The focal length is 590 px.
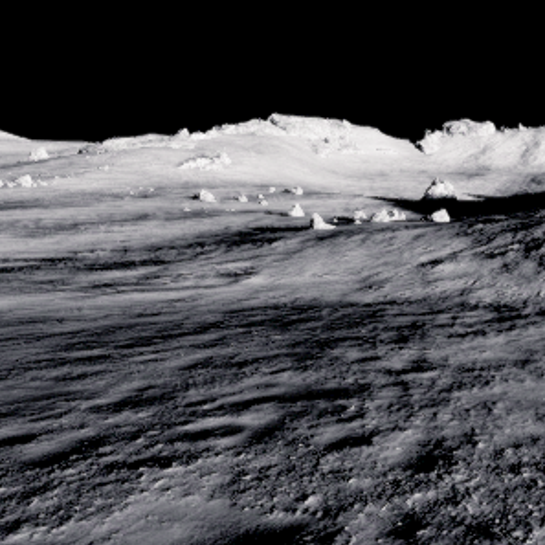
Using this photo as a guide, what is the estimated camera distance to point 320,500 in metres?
5.88

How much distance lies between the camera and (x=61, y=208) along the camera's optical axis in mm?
65311

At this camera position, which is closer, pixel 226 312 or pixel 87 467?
pixel 87 467

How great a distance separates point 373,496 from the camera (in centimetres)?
585

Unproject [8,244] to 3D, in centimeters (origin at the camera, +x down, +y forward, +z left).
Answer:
(-180, 3889, 1502)

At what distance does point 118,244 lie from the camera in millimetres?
38999

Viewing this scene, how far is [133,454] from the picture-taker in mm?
7358

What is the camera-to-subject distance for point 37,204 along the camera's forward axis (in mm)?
70115

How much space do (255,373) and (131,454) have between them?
3.55m

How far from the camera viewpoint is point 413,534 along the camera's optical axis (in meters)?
5.11

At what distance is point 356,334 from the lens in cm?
1355

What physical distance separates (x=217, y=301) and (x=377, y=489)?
47.6 feet

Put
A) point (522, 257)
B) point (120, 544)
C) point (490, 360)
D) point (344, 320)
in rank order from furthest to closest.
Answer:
point (522, 257) > point (344, 320) > point (490, 360) > point (120, 544)

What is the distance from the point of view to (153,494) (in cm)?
630

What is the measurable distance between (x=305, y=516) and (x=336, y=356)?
19.8 ft

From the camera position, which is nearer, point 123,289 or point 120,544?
point 120,544

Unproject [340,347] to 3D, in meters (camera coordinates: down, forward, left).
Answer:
(1.55, 12.30, -1.48)

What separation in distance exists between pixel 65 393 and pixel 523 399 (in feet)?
23.3

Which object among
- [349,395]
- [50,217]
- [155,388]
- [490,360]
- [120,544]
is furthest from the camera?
[50,217]

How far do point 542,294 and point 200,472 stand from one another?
15434 mm

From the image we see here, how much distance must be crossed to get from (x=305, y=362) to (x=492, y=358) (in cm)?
363

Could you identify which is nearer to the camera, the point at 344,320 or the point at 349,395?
the point at 349,395

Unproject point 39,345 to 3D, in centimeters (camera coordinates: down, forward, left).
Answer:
(151, 1410, 477)
